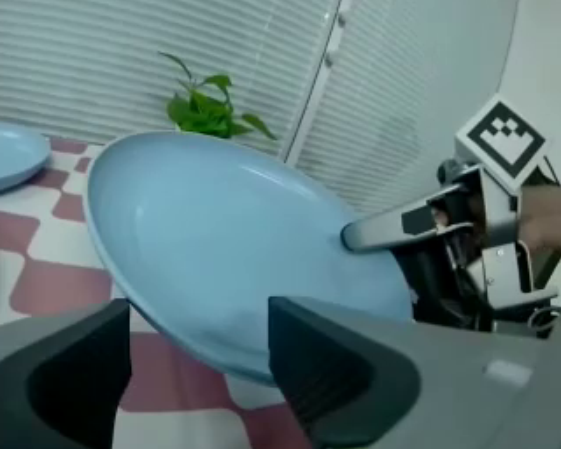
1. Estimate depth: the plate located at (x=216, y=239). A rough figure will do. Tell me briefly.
From the lens, the plate located at (x=216, y=239) is about 16 cm away.
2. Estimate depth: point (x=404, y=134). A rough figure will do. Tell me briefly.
From the lens, point (x=404, y=134) is about 92 cm away.
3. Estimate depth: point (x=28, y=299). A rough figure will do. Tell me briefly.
From the lens, point (x=28, y=299) is about 16 cm away.
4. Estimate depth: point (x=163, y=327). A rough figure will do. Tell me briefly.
From the lens, point (x=163, y=327) is about 9 cm away.
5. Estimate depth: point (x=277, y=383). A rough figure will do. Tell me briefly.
From the lens, point (x=277, y=383) is about 10 cm away.
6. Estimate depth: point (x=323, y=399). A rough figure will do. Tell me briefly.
From the lens, point (x=323, y=399) is about 8 cm away.
